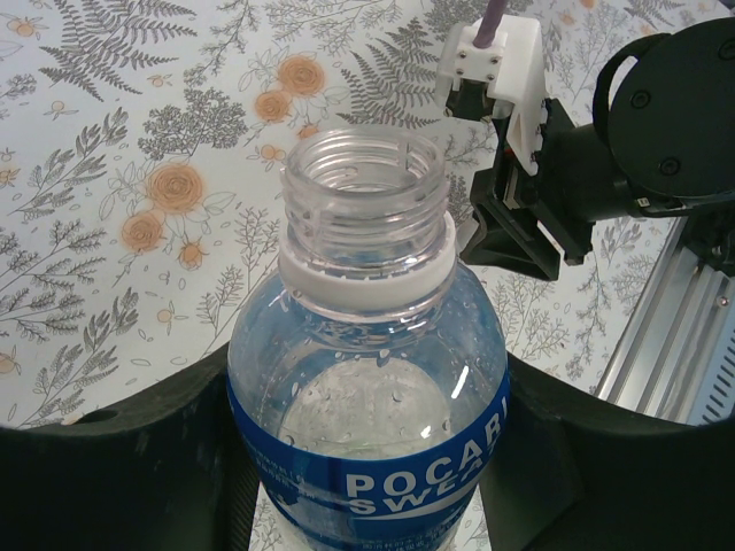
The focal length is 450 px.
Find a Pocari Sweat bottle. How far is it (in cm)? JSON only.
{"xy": [369, 385], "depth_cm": 8.7}
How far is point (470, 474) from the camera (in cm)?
9.2
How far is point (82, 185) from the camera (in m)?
0.33
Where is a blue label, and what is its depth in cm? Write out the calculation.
Position in the image: (399, 504)
Edges: (258, 469), (488, 460)
Size in pixels = sqrt((488 - 258)**2 + (469 - 460)**2) = 230 px
Real size ~ 4.9 cm
Distance from the camera = focal length * real size / size in pixels = 450 * 4.9 / 230 = 9.6 cm
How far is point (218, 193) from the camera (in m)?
0.35
